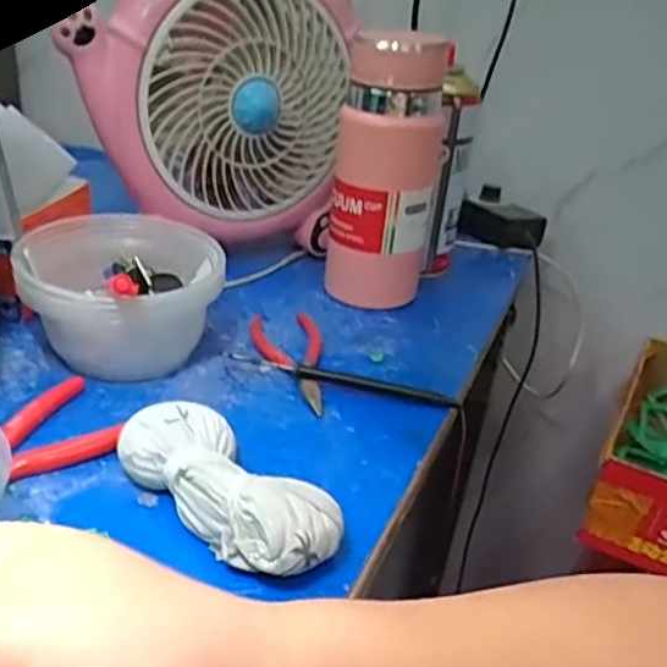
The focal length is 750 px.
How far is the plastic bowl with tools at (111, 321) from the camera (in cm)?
52.5
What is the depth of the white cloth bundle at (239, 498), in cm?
38.8
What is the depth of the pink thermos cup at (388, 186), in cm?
58.8
